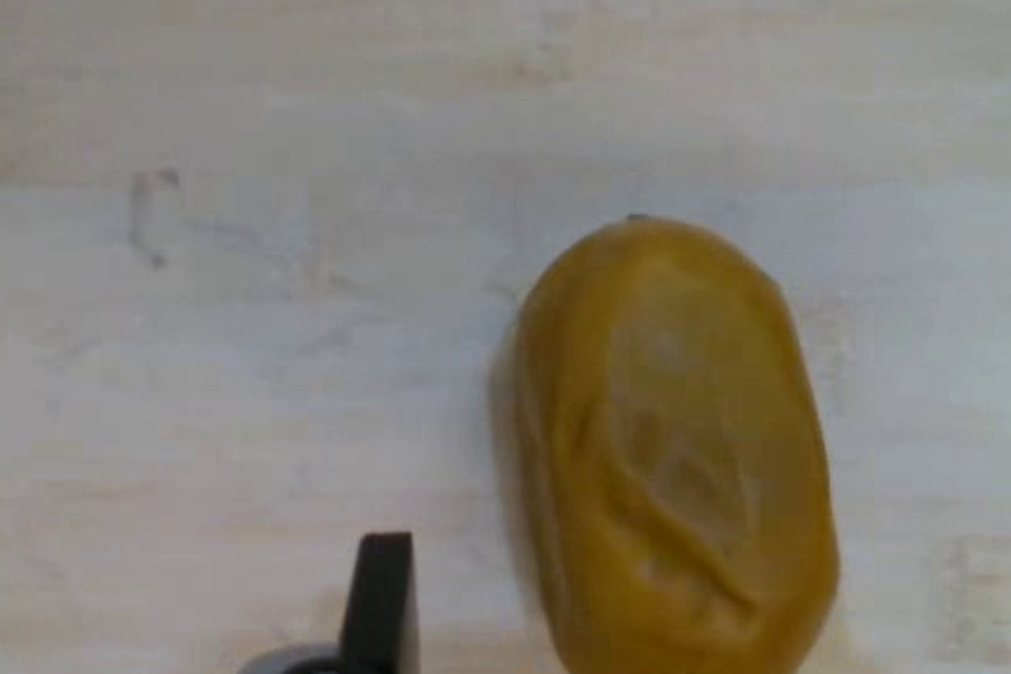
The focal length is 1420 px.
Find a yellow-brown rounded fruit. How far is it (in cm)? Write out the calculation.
Pixel: (672, 456)
Edges: (526, 494), (823, 454)
Size in the image = sqrt((823 - 526)^2 + (494 - 454)^2) = 300 px
Physical size: about 5.3 cm
Depth = focal length * physical size / size in the image = 1420 * 5.3 / 300 = 25.1 cm
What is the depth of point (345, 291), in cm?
31.9
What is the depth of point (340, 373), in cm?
31.5
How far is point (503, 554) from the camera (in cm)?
30.3
